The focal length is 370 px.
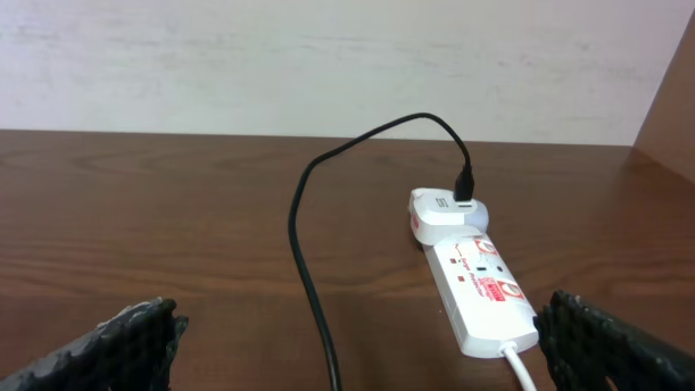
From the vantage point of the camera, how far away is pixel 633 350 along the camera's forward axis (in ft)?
0.21

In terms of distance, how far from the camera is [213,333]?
28.0 centimetres

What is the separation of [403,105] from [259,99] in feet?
0.74

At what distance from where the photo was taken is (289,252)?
1.189ft

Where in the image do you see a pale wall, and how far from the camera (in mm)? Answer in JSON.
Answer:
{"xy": [330, 63], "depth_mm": 553}

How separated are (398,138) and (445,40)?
166 millimetres

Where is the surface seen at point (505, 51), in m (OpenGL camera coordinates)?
(0.240, 0.218, -0.556)

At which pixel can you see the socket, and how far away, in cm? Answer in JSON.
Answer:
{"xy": [478, 284], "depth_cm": 29.9}

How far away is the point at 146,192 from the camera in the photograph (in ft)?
1.48

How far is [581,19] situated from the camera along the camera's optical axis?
21.16 inches

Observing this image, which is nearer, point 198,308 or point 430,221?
point 198,308

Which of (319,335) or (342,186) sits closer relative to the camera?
(319,335)

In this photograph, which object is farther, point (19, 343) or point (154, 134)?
point (154, 134)

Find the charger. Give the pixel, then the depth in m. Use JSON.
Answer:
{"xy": [291, 222], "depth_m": 0.405}

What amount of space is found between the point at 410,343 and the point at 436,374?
0.096 feet

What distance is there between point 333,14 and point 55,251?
0.44m

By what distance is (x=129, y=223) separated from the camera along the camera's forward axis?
39.7cm

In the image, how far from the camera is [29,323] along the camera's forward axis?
0.937 feet

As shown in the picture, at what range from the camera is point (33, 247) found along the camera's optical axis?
361mm

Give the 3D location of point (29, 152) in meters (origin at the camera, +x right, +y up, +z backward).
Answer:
(-0.462, 0.062, -0.532)
